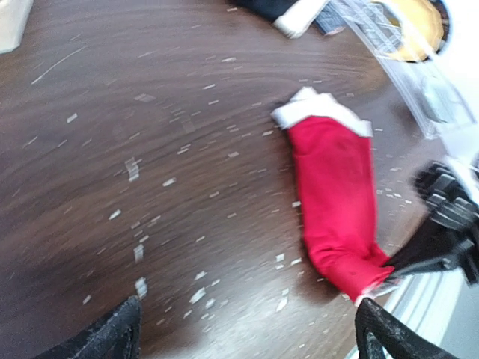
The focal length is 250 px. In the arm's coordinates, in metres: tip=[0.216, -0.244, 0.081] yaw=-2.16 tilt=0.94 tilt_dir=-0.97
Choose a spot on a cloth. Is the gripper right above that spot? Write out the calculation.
Cloth: pixel (330, 138)
Going straight down, the gripper lands at: (200, 304)
Error right in the image ≈ 0.104 m
Error up in the image ≈ 0.142 m
Image right, in the arm's axes = (cos(yaw), sin(yaw)) = (cos(-2.16), sin(-2.16)) = (-0.556, -0.831)
Image up, in the arm's axes = (-sin(yaw), cos(yaw)) = (0.831, -0.556)
Move = error right * image right + error up * image up = 0.104 * (-0.556, -0.831) + 0.142 * (0.831, -0.556) = (0.060, -0.165) m
Target = tip + move = (0.216, -0.244) + (0.060, -0.165) = (0.276, -0.409) m
Distance to move = sqrt(0.060^2 + (-0.165)^2) = 0.176 m
Lined up (within 0.02 m)? 0.176 >= 0.02, so no
